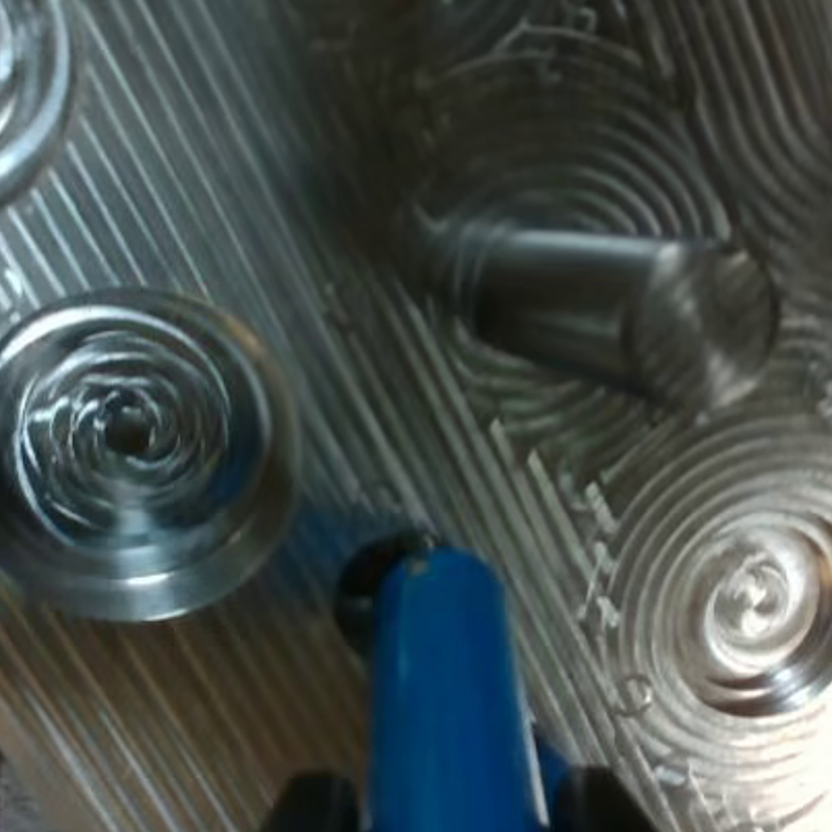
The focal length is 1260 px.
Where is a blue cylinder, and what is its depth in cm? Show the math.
Position in the image: (458, 816)
Opposite edges: (371, 762), (535, 762)
Size in the image = 535 − 371 = 164 px
True size ≈ 1.4 cm
Distance = focal length × true size ÷ size in the image = 1260 × 1.4 ÷ 164 = 10.8 cm
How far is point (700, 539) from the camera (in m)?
0.174
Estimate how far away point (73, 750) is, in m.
0.158
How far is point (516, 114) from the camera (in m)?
0.153
